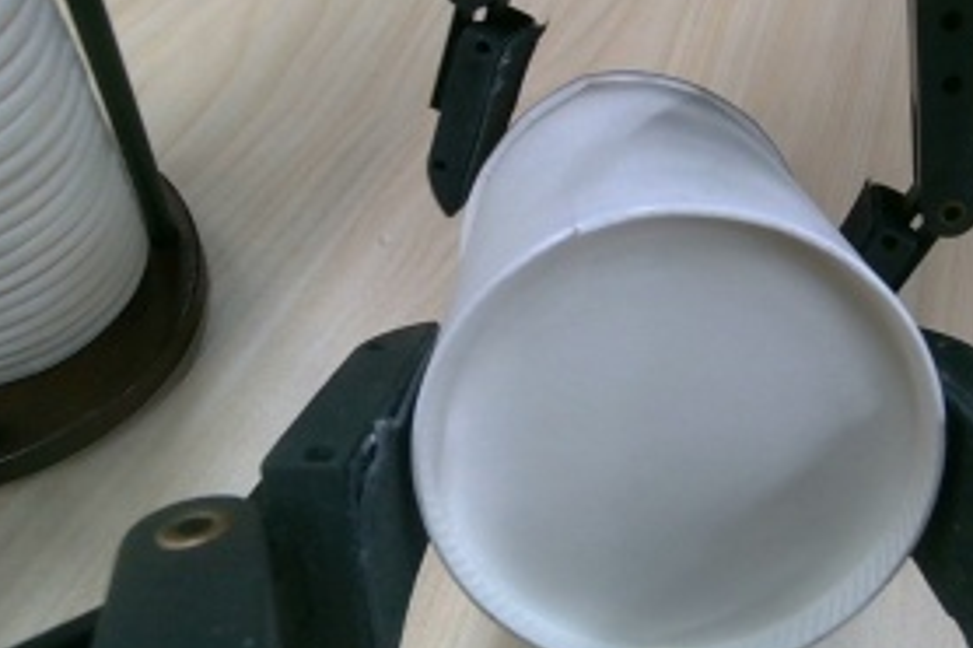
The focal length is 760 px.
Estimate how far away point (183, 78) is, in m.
0.250
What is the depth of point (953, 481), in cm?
8.1
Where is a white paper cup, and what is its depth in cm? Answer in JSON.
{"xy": [680, 415], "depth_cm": 7.7}
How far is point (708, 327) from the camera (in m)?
0.075
